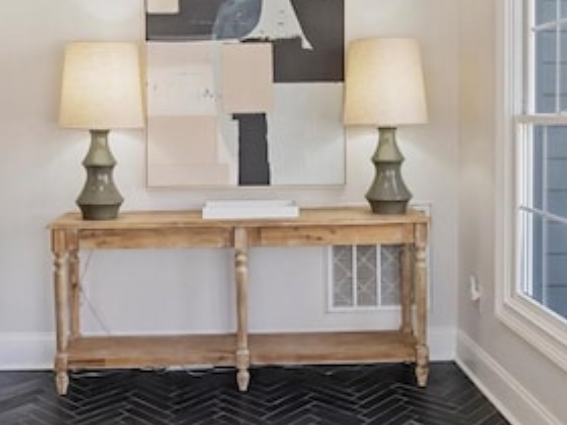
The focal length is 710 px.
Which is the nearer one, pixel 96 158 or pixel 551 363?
pixel 551 363

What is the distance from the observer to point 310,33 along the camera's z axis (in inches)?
151

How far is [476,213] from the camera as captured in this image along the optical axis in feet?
12.4

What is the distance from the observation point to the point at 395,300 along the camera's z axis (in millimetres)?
4132

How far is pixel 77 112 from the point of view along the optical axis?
11.3ft

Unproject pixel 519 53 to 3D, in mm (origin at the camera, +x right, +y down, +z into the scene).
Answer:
(1094, -744, 3295)

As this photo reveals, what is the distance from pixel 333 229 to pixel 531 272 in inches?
36.5

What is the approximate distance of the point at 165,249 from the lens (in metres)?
3.88

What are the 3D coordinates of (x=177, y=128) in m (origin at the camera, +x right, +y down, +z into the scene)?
(-0.58, -0.46, 3.85)

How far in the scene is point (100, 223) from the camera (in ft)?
11.5

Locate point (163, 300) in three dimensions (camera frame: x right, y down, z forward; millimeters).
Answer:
(-672, 476, 4023)

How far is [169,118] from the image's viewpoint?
151 inches

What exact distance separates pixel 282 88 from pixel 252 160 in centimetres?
43

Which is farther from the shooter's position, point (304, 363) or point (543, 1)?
point (304, 363)

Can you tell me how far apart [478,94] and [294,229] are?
1.18 m

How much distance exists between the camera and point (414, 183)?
158 inches

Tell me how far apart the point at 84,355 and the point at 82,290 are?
426 millimetres

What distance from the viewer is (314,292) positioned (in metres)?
4.09

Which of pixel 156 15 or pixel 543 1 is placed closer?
pixel 543 1

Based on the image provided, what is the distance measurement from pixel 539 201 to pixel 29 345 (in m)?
2.74

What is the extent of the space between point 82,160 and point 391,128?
1676 millimetres
